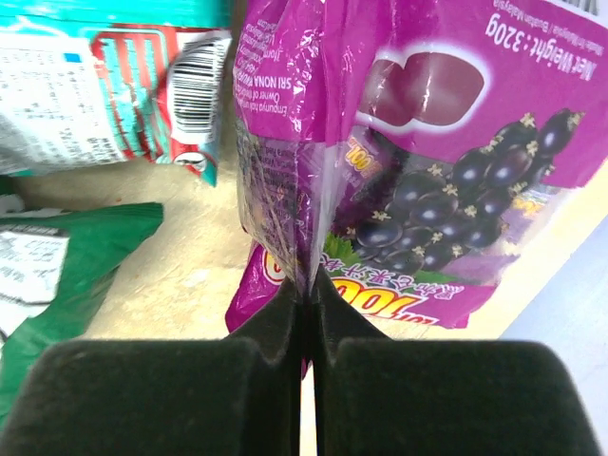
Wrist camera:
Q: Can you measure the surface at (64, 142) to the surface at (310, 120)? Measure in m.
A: 0.080 meters
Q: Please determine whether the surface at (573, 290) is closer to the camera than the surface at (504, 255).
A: no
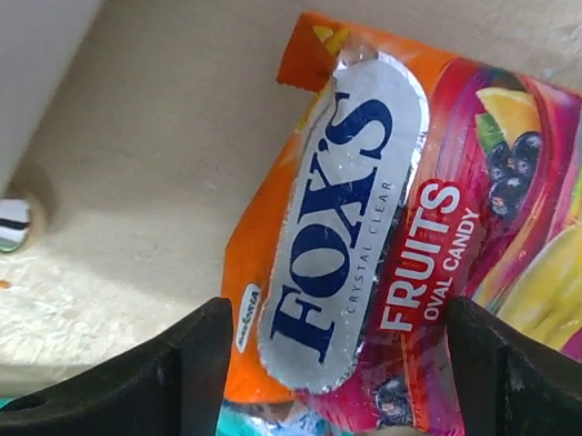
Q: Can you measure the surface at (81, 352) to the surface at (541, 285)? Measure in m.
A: 0.170 meters
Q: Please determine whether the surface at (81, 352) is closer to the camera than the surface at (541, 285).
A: no
